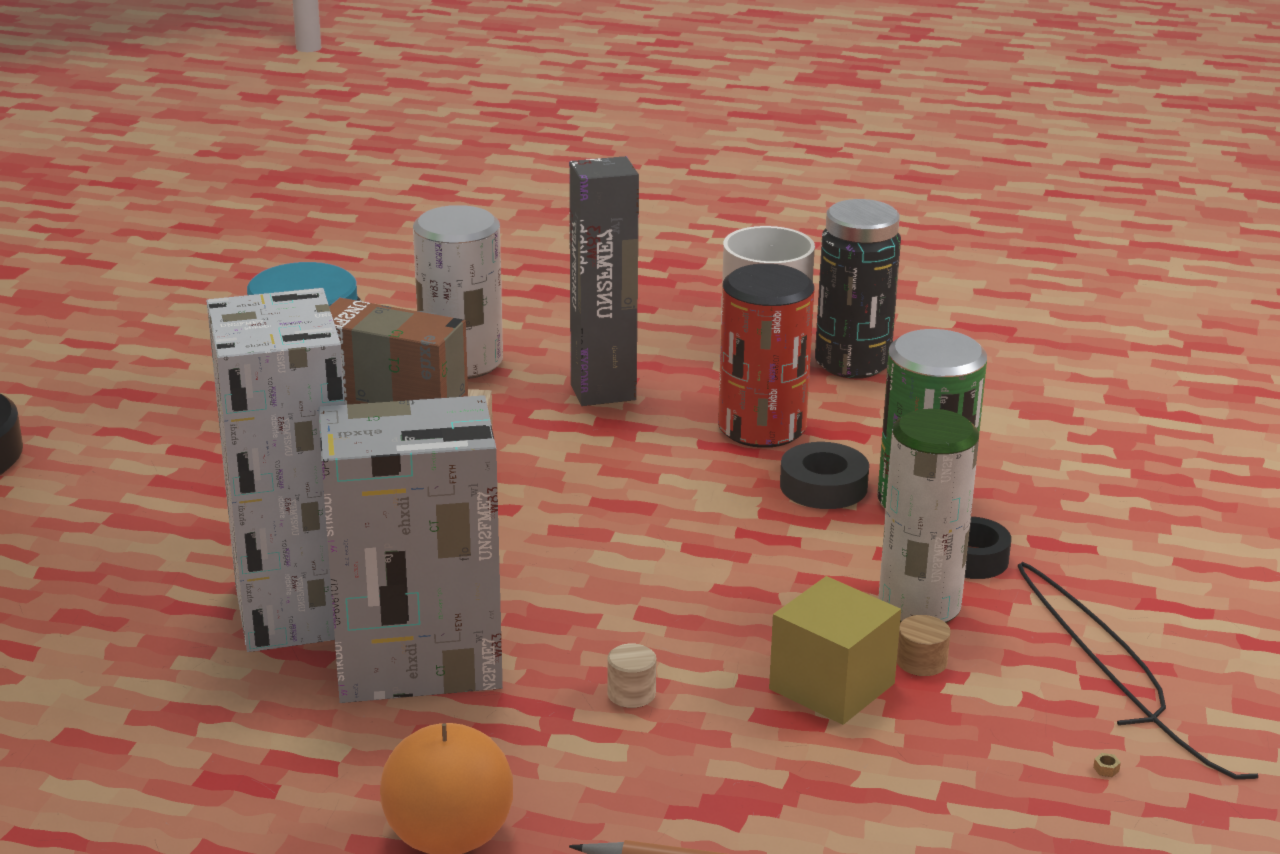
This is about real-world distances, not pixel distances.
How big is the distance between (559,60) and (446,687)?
1173 millimetres

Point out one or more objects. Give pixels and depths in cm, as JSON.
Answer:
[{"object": "cube", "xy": [834, 649], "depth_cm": 118.2}]

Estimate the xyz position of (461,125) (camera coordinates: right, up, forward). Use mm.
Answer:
(-182, 307, 2068)

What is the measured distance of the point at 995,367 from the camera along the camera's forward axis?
1609mm

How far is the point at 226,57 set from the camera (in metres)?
2.245

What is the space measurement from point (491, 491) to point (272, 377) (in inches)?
5.67

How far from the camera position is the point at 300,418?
1190 mm

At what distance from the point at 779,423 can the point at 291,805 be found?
1.654ft

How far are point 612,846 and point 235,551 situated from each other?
32.0 cm

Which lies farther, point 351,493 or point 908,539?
point 908,539

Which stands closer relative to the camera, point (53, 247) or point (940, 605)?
point (940, 605)

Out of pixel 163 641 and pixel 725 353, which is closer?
pixel 163 641

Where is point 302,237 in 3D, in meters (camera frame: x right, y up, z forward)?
(-0.302, 0.170, 1.816)

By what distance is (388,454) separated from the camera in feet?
3.733

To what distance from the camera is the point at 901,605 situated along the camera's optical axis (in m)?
1.283

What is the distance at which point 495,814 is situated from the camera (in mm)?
1073

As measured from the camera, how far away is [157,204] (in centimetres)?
187.9

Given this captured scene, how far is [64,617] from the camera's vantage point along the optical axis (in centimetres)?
128.9
